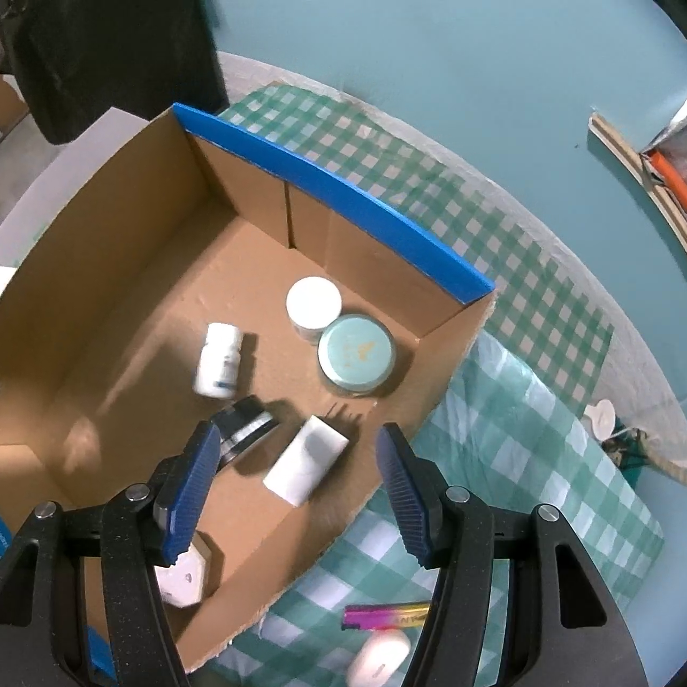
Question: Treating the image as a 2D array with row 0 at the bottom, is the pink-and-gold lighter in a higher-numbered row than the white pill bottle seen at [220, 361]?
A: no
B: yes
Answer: A

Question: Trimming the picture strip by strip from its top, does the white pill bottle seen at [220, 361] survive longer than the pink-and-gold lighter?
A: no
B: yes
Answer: A

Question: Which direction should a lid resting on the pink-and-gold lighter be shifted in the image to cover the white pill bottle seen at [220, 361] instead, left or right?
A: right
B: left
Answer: B

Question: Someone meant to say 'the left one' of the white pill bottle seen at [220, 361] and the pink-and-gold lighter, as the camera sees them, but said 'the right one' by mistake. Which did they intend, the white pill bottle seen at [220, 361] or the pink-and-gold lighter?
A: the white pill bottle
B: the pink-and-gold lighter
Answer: A

